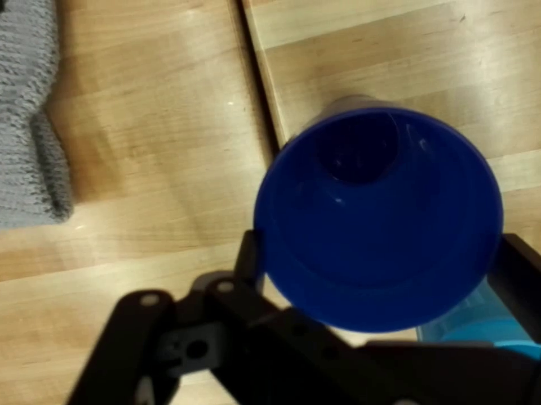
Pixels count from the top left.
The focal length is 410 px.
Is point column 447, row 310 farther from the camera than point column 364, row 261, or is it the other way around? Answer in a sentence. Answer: Of point column 447, row 310 and point column 364, row 261, the one farther from the camera is point column 364, row 261.
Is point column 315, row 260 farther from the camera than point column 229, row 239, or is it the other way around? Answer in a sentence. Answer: Of point column 315, row 260 and point column 229, row 239, the one farther from the camera is point column 229, row 239.
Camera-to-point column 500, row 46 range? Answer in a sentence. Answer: Measured from the camera, point column 500, row 46 is 249 mm away.
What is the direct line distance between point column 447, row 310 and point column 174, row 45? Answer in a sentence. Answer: Measured in 3D, the distance from point column 447, row 310 to point column 174, row 45 is 237 mm.
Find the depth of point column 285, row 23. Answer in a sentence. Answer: Point column 285, row 23 has a depth from the camera of 268 mm.
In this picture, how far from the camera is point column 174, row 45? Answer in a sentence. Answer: The picture puts point column 174, row 45 at a depth of 284 mm.
